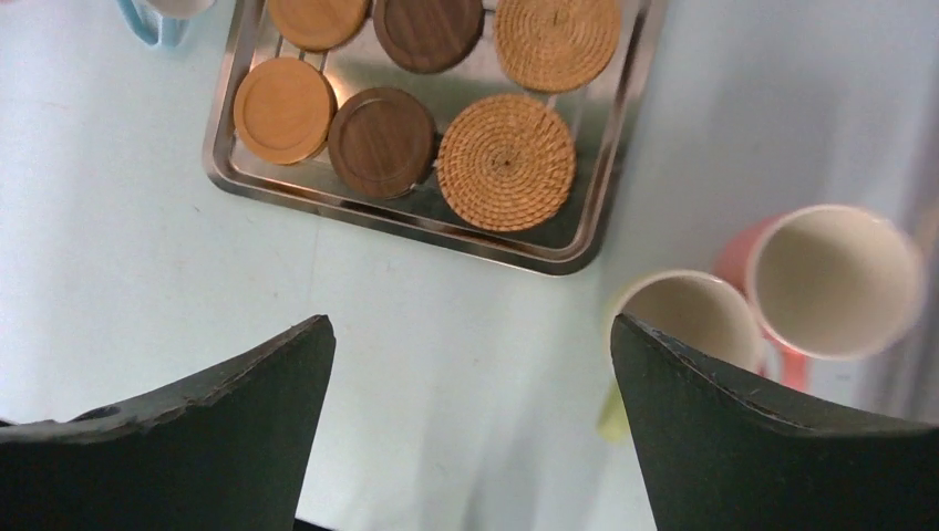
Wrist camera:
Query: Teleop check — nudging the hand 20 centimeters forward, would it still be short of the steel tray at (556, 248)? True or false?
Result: false
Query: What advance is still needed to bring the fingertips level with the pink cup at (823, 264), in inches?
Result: Close to 4.4 inches.
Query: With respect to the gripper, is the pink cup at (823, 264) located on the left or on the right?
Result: right
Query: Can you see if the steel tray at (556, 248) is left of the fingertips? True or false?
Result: false
